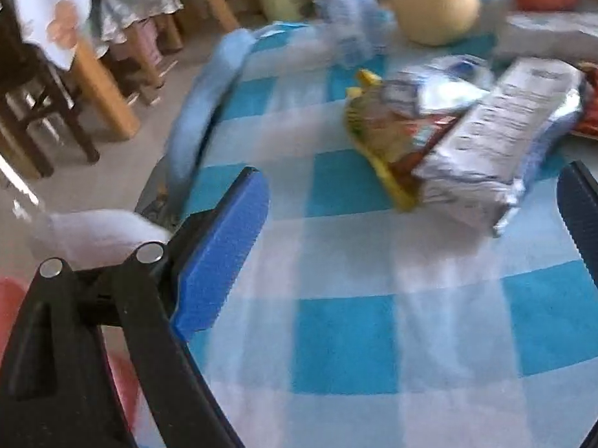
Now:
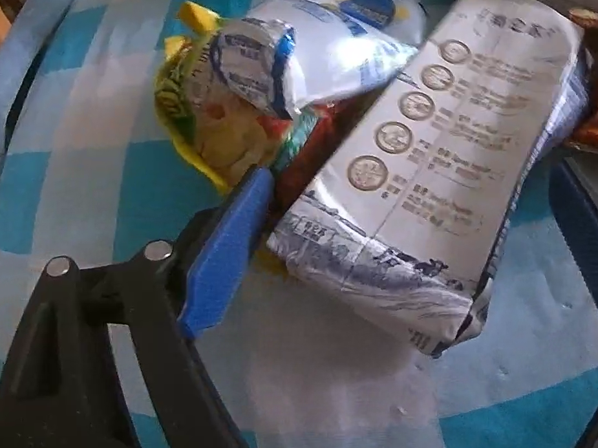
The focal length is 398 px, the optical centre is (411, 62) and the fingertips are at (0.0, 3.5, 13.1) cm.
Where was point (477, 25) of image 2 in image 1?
[521, 75]
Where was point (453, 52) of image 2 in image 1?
[508, 90]
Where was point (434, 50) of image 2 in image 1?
[498, 89]
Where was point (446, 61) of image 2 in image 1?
[504, 94]
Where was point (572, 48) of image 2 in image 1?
[574, 83]
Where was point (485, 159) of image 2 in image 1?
[520, 135]
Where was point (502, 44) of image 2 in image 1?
[535, 84]
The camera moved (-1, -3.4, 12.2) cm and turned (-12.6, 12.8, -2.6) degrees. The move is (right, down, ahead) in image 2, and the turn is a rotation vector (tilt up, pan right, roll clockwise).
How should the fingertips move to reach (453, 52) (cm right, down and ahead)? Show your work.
In image 1: (508, 90)
Lens distortion: small
With the camera's turn undone = (508, 90) rotated by (12.6, -12.8, 2.6) degrees = (418, 4)
Disparity in y = 4 − 52 = -48 px
Pixels from centre = 4 − 62 = -58 px
Depth = (focal length × move down − pixels from centre × move ahead) / disparity = (398 × (-3.4) − (-58) × 12.2) / (-48) = (-1353.2 − (-707.6)) / (-48) = -645.6 / (-48) = 13.5 cm
Right of the camera = (x − centre x) × depth / focal length = (453 − 411) × 13.5 / 398 = 1.4 cm
Down from the camera = (y − centre y) × depth / focal length = (52 − 62) × 13.5 / 398 = -0.3 cm
Offset = (right, down, depth) − fingertips = (1.4, -0.3, 13.5) − (0.0, 3.5, 13.1) = (1.4, -3.8, 0.4) cm
Between the fingers? no
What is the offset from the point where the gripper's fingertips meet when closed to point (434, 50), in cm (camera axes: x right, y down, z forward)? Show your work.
In image 1: (498, 89)
Lens distortion: small
With the camera's turn undone = (498, 89) rotated by (12.6, -12.8, 2.6) degrees = (408, 3)
Disparity in y = 3 − 50 = -47 px
Pixels from centre = 3 − 62 = -59 px
Depth = (focal length × move down − pixels from centre × move ahead) / disparity = (398 × (-3.4) − (-59) × 12.2) / (-47) = (-1353.2 − (-719.8)) / (-47) = -633.4 / (-47) = 13.5 cm
Right of the camera = (x − centre x) × depth / focal length = (434 − 411) × 13.5 / 398 = 0.8 cm
Down from the camera = (y − centre y) × depth / focal length = (50 − 62) × 13.5 / 398 = -0.4 cm
Offset = (right, down, depth) − fingertips = (0.8, -0.4, 13.5) − (0.0, 3.5, 13.1) = (0.8, -3.9, 0.4) cm
Between the fingers? no
